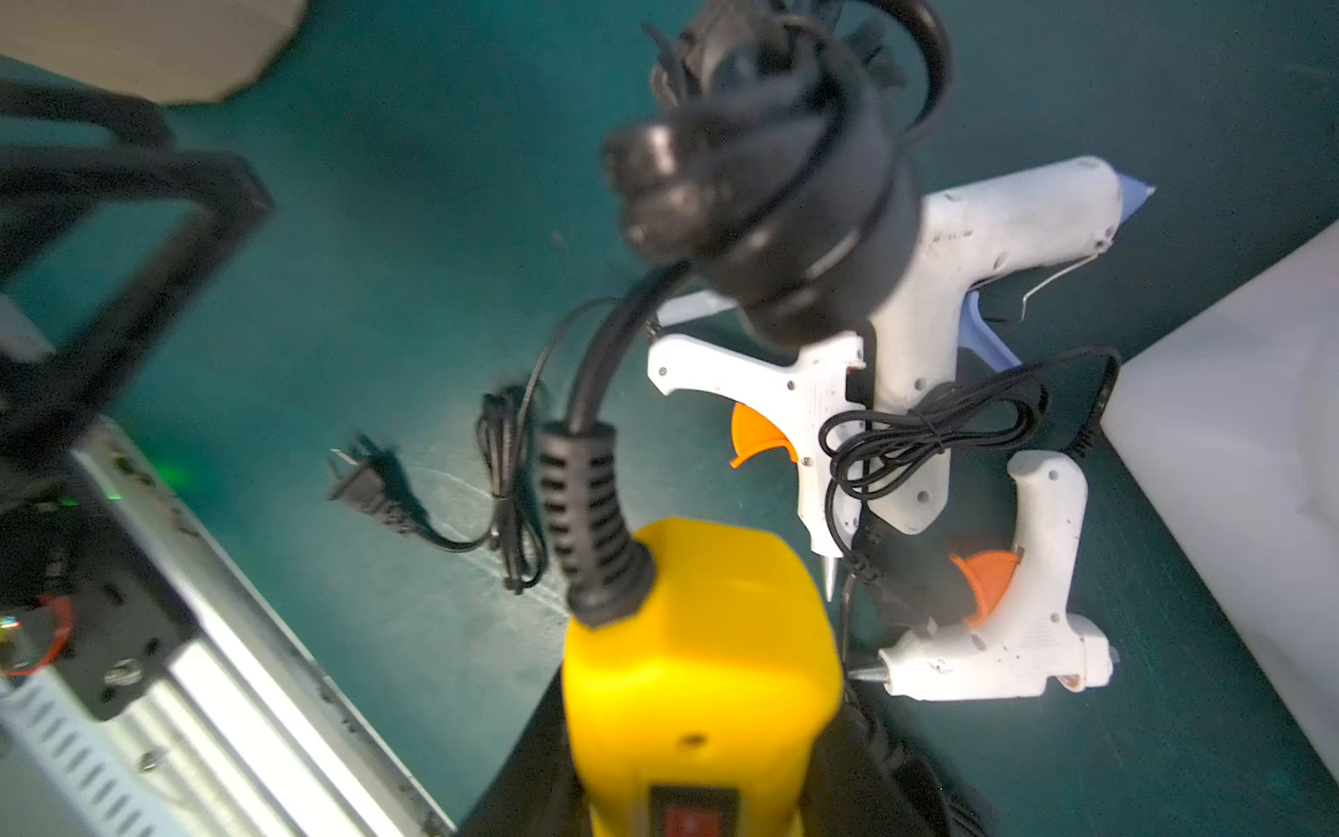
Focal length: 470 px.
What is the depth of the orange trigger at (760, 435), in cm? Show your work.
Real size ≈ 2.6 cm
Opposite edges: (731, 435), (784, 435)
Apparent size = 784 − 731 = 53 px
Distance from the camera = focal length × real size ÷ apparent size = 470 × 2.6 ÷ 53 = 23.1 cm
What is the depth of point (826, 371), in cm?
22.7
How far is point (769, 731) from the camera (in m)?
0.056
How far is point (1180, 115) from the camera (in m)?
0.244
